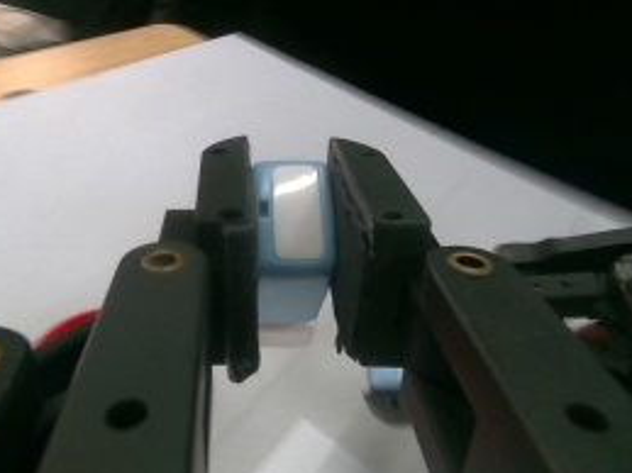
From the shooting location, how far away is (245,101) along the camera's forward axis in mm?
466

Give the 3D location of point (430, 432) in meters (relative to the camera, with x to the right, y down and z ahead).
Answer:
(0.016, 0.029, 0.080)

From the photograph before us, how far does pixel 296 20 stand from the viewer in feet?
2.511

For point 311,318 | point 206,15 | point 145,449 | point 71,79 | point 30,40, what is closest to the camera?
point 145,449

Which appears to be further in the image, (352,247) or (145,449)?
(352,247)

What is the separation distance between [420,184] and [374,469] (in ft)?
0.820

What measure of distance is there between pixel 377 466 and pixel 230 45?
453 mm

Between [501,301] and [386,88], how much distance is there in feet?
2.377

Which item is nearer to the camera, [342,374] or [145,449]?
[145,449]

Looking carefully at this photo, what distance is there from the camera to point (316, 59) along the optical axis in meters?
0.783

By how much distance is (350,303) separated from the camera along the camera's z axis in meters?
0.095

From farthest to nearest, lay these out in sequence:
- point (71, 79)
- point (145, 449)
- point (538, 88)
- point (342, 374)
point (538, 88)
point (71, 79)
point (342, 374)
point (145, 449)

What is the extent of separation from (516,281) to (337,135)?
395 millimetres

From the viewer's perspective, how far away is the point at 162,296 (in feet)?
0.225

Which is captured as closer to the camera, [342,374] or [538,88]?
[342,374]

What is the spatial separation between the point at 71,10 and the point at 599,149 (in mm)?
1200

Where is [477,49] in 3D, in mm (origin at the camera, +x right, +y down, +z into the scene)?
(201, -236, 696)

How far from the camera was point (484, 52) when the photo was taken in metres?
0.693

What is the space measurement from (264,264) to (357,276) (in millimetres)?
19

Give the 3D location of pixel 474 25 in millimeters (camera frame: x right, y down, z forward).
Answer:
(194, -263, 683)

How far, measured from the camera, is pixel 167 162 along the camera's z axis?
368mm

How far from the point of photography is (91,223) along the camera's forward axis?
30.3cm

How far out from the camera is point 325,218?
0.343 ft
